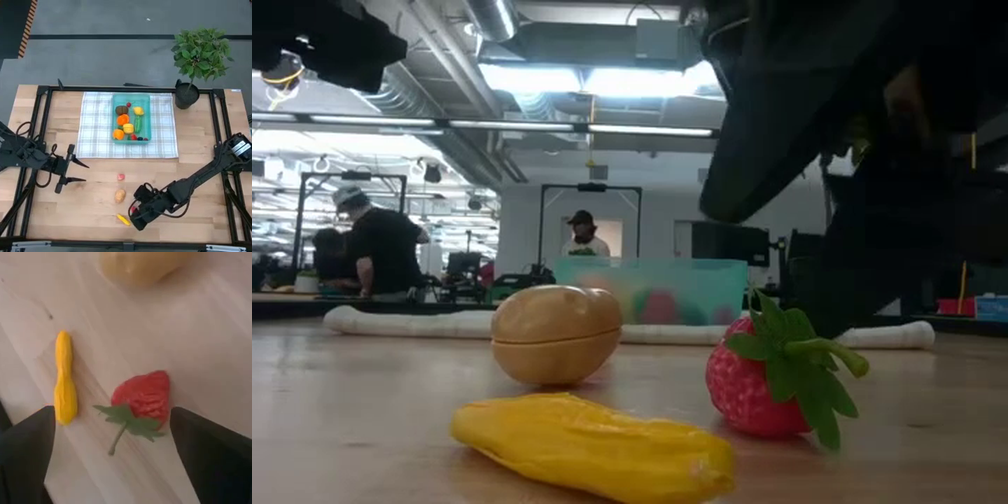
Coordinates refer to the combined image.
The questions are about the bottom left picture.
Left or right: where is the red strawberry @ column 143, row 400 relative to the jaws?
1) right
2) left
1)
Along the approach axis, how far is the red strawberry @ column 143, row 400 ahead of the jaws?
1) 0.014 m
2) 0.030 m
1)
